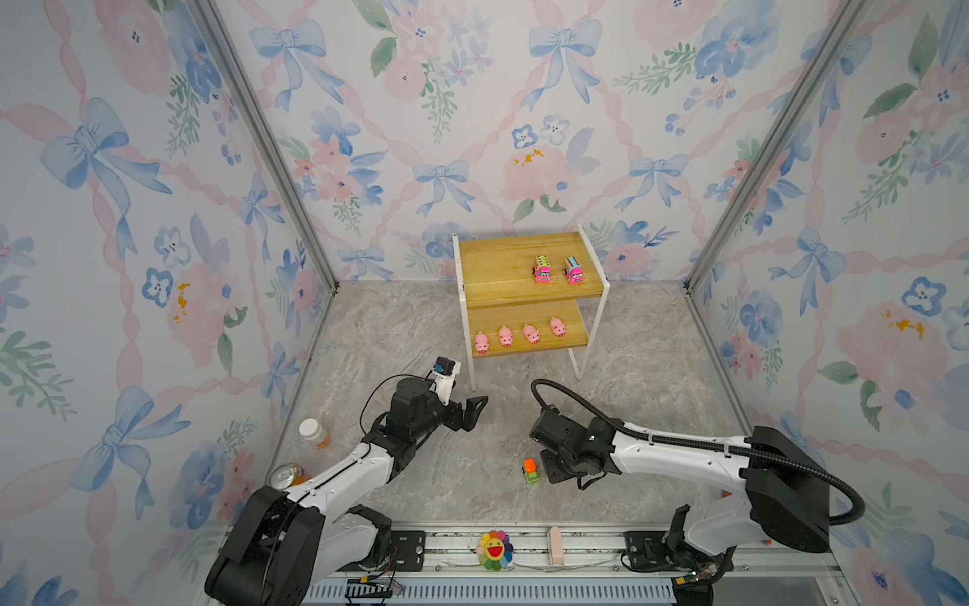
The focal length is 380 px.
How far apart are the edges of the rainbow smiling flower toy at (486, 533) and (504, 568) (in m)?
0.070
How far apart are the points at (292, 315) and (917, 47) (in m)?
1.379
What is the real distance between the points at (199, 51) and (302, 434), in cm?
77.7
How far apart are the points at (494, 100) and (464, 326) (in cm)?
51.5
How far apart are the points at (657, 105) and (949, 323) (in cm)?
64.4
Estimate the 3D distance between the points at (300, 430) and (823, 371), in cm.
111.2
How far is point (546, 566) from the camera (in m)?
0.741
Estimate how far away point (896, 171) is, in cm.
63.2
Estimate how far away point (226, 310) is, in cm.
76.4
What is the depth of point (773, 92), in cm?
82.1
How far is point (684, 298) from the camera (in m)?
1.205
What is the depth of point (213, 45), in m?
0.723
